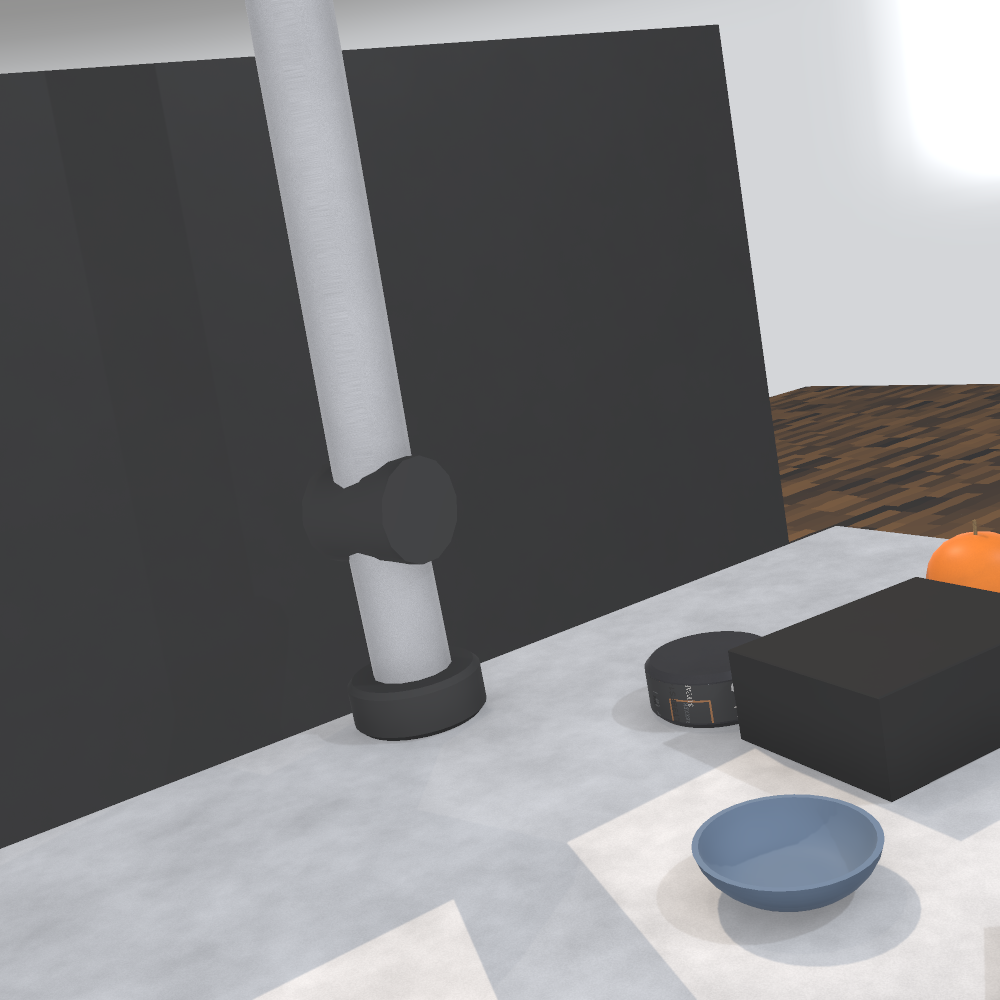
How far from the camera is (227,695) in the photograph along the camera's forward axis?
34.79 inches

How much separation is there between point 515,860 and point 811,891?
0.169 meters

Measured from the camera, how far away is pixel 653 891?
548 mm

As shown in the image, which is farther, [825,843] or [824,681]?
[824,681]

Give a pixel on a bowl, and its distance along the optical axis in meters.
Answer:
(789, 851), 0.553 meters

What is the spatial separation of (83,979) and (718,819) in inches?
12.51

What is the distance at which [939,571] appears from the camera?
30.77 inches

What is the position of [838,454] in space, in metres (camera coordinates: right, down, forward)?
(1.397, -0.188, 4.782)

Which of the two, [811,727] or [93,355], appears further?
[93,355]

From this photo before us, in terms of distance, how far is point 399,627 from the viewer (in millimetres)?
785

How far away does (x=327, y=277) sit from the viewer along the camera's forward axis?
74.3 centimetres

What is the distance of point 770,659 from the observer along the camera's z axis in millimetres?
652

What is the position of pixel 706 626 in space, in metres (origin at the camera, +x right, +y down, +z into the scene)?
(0.160, 0.098, 0.898)

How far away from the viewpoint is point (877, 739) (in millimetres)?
585

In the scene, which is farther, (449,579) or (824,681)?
(449,579)

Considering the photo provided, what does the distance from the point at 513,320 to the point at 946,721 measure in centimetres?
52.5

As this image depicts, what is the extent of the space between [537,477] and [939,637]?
0.445 meters

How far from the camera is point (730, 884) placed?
0.500 m
